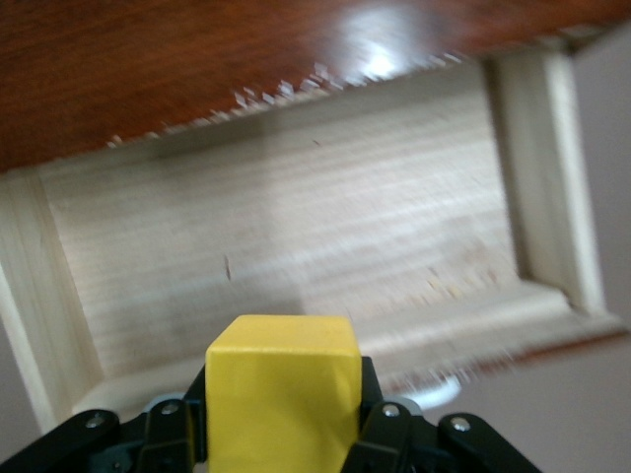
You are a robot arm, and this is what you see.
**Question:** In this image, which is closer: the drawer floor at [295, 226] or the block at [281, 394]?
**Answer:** The block

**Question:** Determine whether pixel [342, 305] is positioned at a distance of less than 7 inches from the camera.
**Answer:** No

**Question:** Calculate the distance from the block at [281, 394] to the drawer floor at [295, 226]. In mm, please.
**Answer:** 144 millimetres

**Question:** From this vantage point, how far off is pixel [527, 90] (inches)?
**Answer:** 8.5 inches

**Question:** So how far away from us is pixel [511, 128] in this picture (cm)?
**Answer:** 24.1 centimetres

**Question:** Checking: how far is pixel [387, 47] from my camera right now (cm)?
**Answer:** 15.9 centimetres

